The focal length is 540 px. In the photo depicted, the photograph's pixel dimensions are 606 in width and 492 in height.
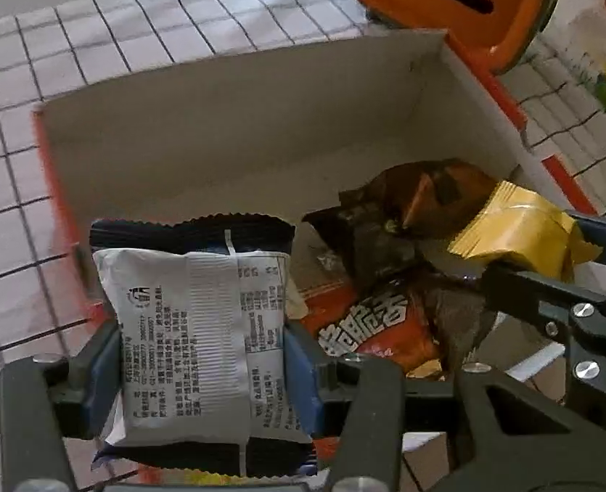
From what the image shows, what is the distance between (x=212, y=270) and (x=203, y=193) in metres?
0.22

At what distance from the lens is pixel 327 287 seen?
33.1 centimetres

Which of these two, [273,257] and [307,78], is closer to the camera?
[273,257]

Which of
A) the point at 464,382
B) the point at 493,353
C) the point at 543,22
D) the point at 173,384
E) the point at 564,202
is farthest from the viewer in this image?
the point at 543,22

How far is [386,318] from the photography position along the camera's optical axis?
0.30 metres

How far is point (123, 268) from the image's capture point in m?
0.14

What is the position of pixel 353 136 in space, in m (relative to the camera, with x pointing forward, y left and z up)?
(0.404, -0.039, 0.082)

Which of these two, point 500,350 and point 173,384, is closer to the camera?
point 173,384

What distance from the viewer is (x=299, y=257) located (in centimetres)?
35.6

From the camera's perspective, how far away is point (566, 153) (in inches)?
19.36

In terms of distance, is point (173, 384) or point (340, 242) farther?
point (340, 242)

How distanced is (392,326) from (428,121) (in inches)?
6.82

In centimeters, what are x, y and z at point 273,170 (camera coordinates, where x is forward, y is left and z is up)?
(38.7, 2.0, 5.4)

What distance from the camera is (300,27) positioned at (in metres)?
0.49

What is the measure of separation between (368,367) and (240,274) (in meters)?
0.06

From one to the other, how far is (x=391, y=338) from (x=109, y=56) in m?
0.32

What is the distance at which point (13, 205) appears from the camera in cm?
32.9

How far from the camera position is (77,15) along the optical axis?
1.431 ft

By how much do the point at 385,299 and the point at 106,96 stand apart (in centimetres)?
19.1

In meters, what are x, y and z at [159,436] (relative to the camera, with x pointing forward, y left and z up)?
(0.131, 0.035, -0.050)

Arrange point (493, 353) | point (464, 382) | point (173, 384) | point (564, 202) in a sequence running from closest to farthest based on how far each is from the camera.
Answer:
point (464, 382) → point (173, 384) → point (564, 202) → point (493, 353)

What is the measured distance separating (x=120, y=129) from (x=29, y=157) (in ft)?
0.37

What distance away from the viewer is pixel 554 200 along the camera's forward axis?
31.4cm
